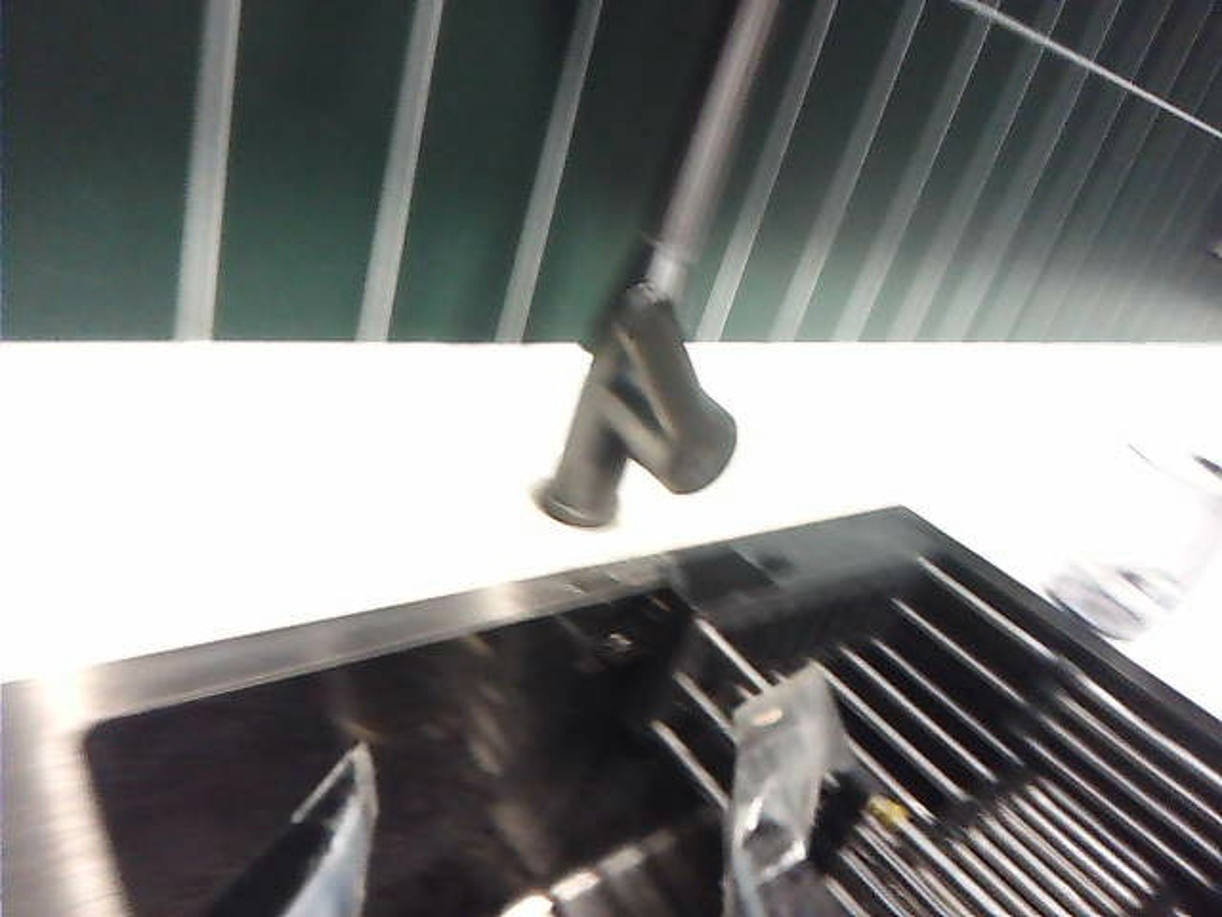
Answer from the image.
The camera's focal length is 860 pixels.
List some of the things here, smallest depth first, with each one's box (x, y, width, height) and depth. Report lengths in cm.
1. black kitchen faucet: [538, 0, 239, 527]; 38.1 cm
2. black kitchen sink: [80, 510, 1142, 407]; 42.7 cm

